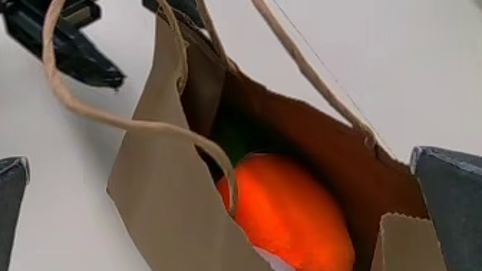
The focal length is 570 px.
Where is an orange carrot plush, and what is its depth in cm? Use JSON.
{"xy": [287, 215], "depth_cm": 30.0}
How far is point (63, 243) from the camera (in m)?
0.360
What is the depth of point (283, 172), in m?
0.315
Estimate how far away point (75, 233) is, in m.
0.365
